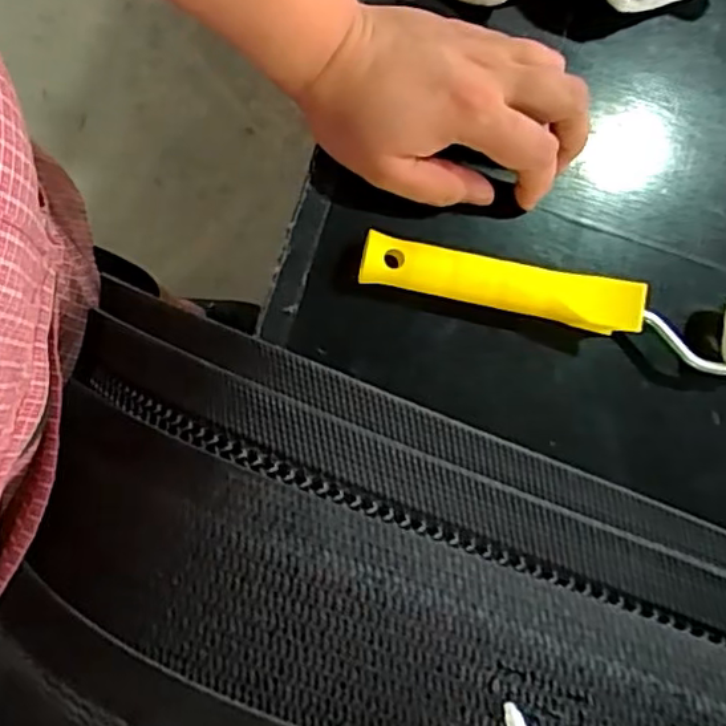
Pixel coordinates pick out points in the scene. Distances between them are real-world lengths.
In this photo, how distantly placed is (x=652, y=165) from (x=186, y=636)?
333 mm

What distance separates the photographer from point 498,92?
353 millimetres

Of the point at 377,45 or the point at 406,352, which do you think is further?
the point at 406,352

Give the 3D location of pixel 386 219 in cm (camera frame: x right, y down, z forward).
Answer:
(1.2, -7.6, 40.0)

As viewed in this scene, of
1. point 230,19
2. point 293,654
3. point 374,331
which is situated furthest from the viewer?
point 374,331

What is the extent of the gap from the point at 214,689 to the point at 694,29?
41.2cm

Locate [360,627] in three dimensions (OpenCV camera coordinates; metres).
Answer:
(-0.004, 0.114, 0.365)

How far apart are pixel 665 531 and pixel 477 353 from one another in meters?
0.115

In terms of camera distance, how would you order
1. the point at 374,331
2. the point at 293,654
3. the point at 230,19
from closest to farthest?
the point at 230,19, the point at 293,654, the point at 374,331

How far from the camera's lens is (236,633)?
0.358m

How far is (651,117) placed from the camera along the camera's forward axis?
42.1cm

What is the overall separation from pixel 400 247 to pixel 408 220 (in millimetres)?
27

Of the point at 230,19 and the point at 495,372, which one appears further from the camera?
the point at 495,372

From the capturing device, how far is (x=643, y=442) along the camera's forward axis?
416 millimetres

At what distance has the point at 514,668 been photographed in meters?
0.378

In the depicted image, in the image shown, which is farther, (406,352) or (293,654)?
(406,352)

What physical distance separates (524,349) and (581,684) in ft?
0.492

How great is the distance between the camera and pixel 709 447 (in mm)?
421

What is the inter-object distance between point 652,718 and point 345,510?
159 millimetres

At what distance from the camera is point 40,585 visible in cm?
37.9

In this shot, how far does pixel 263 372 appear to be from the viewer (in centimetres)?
37.8

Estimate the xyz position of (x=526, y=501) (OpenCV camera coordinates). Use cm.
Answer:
(7.2, 6.0, 38.2)

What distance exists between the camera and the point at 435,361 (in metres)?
0.405
